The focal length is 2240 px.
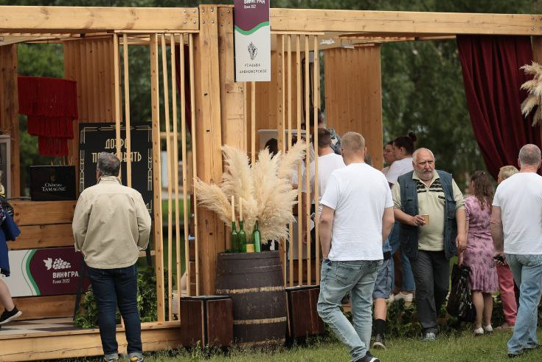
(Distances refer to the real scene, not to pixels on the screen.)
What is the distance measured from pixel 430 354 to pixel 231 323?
1671 mm

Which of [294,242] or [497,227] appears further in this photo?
[294,242]

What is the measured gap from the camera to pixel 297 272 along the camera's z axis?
64.2 ft

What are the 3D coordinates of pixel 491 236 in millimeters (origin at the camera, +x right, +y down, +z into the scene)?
(1780, 449, 18127)

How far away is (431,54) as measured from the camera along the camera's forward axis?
37.5 meters

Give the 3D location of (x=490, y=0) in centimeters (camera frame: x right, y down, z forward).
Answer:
(367, -301, 3749)

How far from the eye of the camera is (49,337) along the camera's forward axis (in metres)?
17.3

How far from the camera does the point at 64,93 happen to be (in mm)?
23127

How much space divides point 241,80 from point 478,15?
328 cm

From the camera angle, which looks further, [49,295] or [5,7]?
[49,295]

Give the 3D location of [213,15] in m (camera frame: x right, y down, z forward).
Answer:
(-0.47, -1.35, 18.25)

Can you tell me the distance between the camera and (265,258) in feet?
57.9

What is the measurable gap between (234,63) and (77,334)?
258 cm

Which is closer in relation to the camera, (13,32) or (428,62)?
(13,32)

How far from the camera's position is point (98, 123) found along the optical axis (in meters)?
21.9

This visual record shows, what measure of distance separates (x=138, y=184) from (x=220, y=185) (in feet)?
9.50

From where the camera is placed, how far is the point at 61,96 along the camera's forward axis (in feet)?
75.8

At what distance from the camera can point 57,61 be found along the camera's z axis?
41429 mm

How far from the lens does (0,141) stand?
2286 cm

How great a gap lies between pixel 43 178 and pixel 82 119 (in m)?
2.79

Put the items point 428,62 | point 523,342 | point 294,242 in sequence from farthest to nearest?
point 428,62 → point 294,242 → point 523,342

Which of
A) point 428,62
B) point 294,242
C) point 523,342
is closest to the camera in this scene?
point 523,342

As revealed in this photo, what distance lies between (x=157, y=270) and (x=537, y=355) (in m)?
3.52
